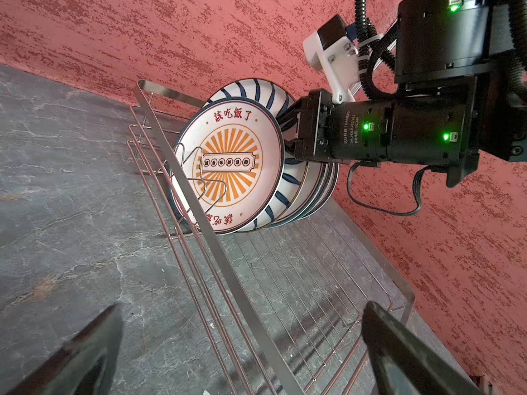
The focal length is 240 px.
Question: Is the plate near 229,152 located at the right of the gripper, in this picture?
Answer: no

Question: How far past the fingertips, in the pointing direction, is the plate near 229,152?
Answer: 10.3 inches

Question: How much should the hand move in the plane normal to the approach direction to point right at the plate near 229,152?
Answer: left 0.6 inches / down 1.4 inches

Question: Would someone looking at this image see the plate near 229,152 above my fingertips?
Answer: yes

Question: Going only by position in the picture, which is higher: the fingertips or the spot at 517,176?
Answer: the spot at 517,176

